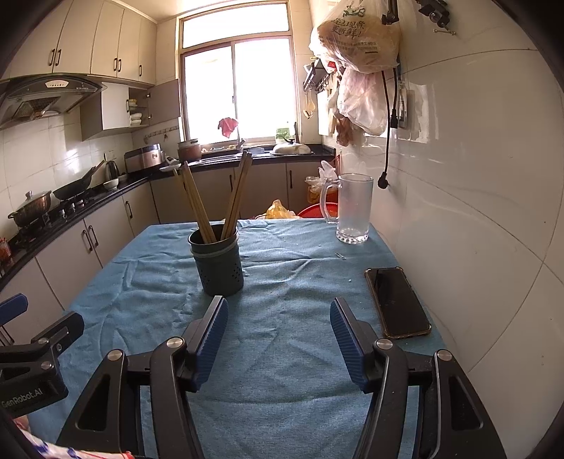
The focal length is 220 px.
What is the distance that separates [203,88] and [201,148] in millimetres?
649

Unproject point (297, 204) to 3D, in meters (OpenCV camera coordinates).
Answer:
(0.139, -0.290, 1.566)

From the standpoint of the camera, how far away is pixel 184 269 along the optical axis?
429mm

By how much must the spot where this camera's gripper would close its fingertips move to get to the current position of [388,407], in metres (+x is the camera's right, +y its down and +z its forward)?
(0.030, 0.010, -0.087)

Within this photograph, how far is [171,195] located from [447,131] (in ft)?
5.677

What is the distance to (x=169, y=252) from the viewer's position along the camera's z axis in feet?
1.612

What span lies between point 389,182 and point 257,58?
189.4cm

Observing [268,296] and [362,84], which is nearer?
[268,296]

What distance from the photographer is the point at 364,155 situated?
0.834m

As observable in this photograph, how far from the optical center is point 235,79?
1621 millimetres

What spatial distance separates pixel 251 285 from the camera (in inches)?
14.90

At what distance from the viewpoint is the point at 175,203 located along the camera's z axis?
62.11 inches

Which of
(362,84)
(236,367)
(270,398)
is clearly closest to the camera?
(270,398)

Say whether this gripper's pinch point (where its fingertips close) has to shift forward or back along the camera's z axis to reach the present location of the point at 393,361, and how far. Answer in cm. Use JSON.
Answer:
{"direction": "back", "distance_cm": 6.7}

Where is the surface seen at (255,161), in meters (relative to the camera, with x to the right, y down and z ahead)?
(-0.159, -0.567, 1.422)

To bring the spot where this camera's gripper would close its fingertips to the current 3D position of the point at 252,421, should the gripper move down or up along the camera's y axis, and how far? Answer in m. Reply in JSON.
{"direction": "down", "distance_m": 0.152}

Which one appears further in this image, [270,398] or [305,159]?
[305,159]

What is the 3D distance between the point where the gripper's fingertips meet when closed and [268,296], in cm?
22.8

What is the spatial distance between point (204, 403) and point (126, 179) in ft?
6.109

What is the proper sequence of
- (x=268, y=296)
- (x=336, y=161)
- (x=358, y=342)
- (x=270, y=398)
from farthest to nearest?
1. (x=336, y=161)
2. (x=268, y=296)
3. (x=270, y=398)
4. (x=358, y=342)

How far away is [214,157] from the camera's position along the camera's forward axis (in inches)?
72.56

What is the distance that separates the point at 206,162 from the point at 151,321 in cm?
150.8

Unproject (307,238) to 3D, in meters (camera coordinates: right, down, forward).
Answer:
(0.071, -0.014, 0.524)

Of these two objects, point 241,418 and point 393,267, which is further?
point 393,267

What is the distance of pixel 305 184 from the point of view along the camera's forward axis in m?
1.493

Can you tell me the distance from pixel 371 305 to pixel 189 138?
7.352 feet

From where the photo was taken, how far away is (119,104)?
1160 mm
